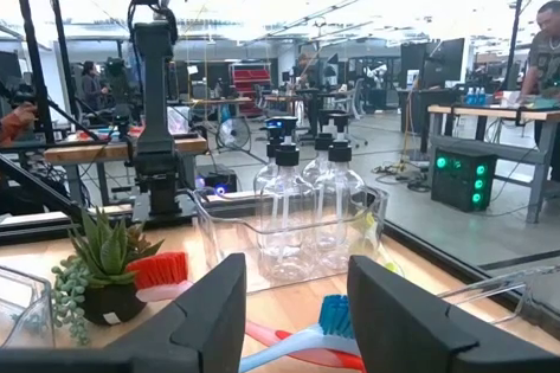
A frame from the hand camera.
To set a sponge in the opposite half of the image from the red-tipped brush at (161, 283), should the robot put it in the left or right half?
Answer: right
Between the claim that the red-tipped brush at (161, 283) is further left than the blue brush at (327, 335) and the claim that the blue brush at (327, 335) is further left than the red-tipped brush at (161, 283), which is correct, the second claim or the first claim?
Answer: the first claim
